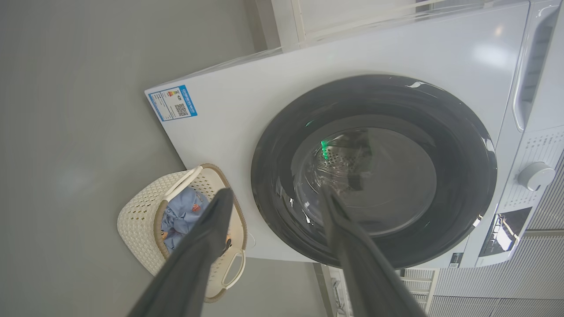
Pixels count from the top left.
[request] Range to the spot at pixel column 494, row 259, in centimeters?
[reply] That's 49.6 centimeters.
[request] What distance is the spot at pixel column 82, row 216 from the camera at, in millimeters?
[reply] Its depth is about 356 millimeters.
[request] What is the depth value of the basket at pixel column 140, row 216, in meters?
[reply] That's 0.383 meters.
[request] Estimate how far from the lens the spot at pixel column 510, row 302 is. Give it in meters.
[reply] Around 1.569 meters.
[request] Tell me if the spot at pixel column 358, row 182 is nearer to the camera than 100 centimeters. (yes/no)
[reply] yes
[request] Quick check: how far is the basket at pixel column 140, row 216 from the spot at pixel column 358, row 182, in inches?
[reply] 17.4 inches or so.
